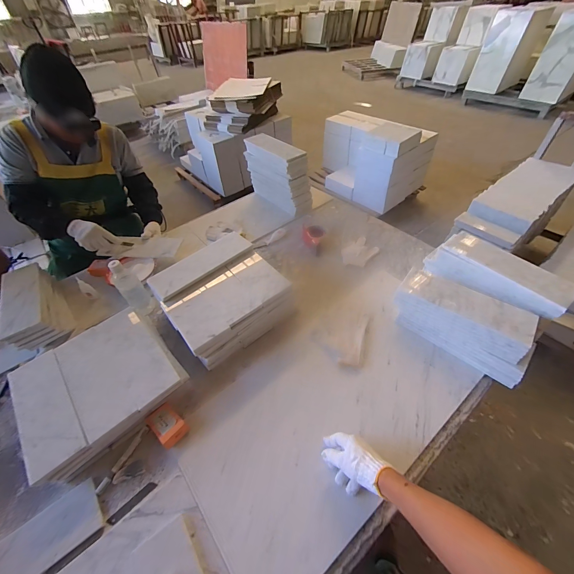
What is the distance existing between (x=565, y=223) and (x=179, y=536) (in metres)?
2.92

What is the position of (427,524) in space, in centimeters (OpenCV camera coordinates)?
(18.8, 31.8, 37.9)

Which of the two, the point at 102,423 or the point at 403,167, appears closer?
the point at 102,423

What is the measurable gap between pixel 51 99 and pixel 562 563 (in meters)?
2.30

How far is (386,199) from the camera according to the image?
226.1cm

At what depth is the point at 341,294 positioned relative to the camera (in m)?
0.92

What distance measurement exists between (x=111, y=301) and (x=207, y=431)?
2.170ft

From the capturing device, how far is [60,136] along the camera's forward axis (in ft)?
3.07

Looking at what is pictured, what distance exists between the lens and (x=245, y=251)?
870 millimetres

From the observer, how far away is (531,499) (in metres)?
1.20

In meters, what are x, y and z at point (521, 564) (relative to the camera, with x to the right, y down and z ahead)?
(0.233, 0.276, 0.282)

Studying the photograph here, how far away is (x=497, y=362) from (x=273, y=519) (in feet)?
2.02

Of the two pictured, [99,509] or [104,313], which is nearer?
[99,509]

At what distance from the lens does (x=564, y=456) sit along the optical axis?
130.0 cm

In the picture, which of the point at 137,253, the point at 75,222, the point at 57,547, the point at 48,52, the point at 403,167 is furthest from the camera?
the point at 403,167

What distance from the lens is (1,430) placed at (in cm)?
70.7

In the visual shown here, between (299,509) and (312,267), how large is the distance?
69.1 cm

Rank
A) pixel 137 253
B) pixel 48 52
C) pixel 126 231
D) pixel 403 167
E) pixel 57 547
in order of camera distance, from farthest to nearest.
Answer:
pixel 403 167 → pixel 126 231 → pixel 137 253 → pixel 48 52 → pixel 57 547

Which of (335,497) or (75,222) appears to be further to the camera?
(75,222)

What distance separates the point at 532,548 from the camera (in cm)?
109.3

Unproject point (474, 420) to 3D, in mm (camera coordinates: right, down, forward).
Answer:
(901, 640, 1361)

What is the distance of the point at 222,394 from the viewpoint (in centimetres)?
72.6

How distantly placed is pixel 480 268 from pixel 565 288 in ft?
0.59
